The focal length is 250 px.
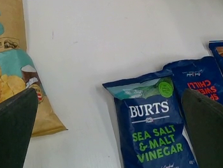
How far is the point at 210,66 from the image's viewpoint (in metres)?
0.516

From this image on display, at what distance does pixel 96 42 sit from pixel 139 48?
92 millimetres

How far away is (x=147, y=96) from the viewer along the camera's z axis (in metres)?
0.424

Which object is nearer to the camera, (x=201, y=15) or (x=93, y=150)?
(x=93, y=150)

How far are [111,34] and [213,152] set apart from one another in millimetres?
421

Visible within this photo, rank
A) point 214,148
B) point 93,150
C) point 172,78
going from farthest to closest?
point 172,78, point 93,150, point 214,148

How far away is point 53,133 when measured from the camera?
378 mm

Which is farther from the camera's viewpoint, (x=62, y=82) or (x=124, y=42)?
(x=124, y=42)

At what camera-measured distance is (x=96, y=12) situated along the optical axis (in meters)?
0.520

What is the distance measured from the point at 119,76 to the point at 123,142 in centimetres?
12.6

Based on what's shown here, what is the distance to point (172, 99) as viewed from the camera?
0.438 meters

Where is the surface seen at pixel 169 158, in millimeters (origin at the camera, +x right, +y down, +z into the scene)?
(92, 118, 403)

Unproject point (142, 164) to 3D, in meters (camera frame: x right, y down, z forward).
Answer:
(0.048, 0.124, 0.391)

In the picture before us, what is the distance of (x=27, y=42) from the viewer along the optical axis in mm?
449

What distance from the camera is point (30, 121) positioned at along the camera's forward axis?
0.461ft

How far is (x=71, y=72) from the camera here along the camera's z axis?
45.1 cm

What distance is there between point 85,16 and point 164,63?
0.621 feet

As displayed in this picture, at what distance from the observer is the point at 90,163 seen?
0.399 meters

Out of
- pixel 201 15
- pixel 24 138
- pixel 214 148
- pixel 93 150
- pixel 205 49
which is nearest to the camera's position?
pixel 214 148

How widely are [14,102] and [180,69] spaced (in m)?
0.416

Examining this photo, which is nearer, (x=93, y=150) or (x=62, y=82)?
(x=93, y=150)

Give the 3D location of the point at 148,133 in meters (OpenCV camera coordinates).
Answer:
(0.060, 0.079, 0.410)

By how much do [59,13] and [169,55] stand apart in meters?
0.244
